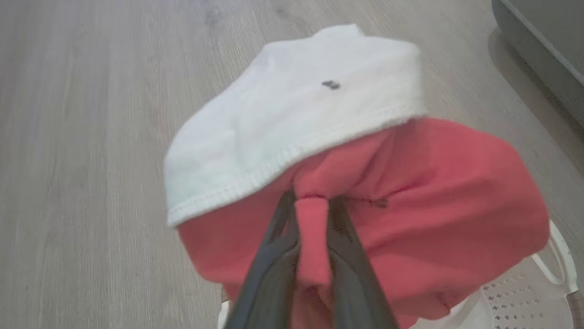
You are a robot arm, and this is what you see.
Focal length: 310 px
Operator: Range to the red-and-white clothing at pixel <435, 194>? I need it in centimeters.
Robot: ~8.9 cm.
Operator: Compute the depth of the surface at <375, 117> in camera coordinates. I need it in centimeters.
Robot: ~8.6 cm.
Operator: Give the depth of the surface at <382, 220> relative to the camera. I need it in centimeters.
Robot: ~9.3 cm.
